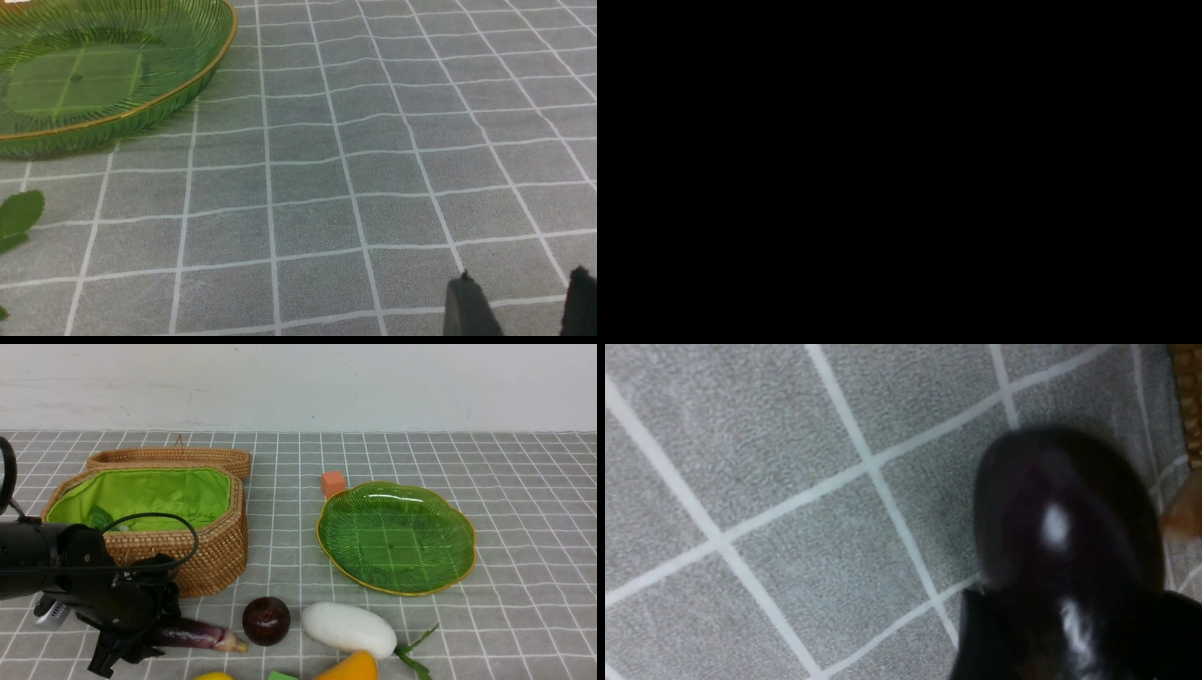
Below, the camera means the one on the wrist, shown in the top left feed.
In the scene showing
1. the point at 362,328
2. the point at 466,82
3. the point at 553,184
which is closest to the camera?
the point at 362,328

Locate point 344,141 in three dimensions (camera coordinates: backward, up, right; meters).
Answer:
(-0.340, 0.017, 0.030)

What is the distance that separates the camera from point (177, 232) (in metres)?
0.287

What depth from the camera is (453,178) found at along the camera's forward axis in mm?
307

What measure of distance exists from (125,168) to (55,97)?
10.7 cm

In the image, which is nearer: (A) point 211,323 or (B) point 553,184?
(A) point 211,323

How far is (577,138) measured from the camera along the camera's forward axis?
0.331m

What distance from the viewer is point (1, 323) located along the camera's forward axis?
0.251 m

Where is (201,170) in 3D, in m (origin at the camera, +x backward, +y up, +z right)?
(-0.326, -0.001, -0.059)

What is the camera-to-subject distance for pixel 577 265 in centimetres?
25.5

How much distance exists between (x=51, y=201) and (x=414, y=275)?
210mm

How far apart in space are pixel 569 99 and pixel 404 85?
11.5cm

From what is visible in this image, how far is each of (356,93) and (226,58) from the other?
0.378 feet

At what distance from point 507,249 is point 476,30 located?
0.246 meters

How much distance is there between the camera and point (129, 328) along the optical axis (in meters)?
0.245

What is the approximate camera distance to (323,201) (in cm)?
29.9

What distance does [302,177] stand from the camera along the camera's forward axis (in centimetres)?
31.5

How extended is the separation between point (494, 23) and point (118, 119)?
1.054 ft

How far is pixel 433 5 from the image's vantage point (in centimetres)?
48.6

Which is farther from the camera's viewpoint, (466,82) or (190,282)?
(466,82)

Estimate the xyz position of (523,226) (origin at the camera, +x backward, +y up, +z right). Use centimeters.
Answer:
(-27.6, -3.1, 12.0)

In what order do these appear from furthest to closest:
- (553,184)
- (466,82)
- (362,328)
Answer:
(466,82), (553,184), (362,328)

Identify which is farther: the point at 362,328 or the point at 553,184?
the point at 553,184
